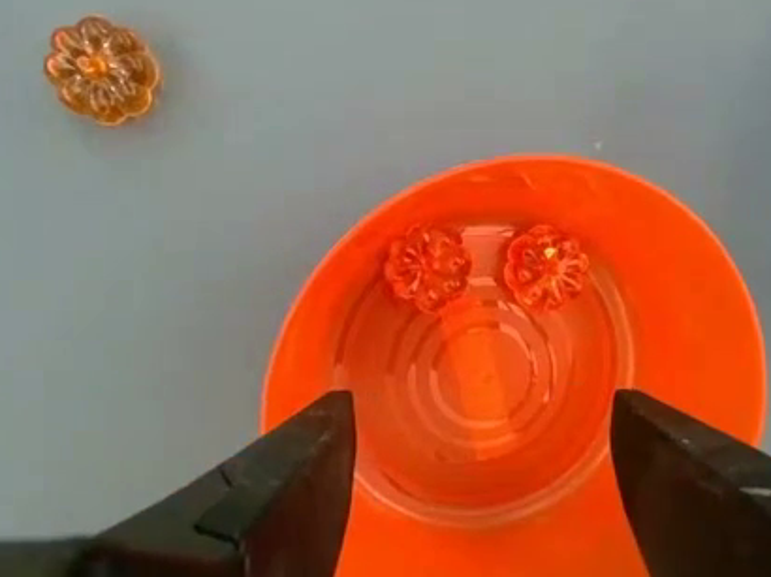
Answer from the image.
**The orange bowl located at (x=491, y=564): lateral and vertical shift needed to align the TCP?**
The alignment correction needed for the orange bowl in the tool frame is 0.7cm right and 6.8cm down.

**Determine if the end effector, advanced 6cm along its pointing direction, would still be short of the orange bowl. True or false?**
false

